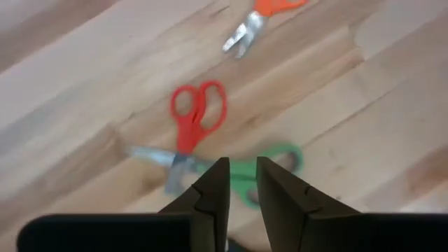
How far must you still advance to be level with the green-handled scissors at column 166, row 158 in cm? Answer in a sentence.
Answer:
The forward distance from the fingertips along the approach axis to the green-handled scissors at column 166, row 158 is 11.6 centimetres.
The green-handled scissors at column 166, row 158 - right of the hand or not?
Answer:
No
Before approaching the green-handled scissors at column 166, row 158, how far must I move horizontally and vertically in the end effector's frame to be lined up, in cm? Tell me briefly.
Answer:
Move 7.2 centimetres left and 5.6 centimetres down.
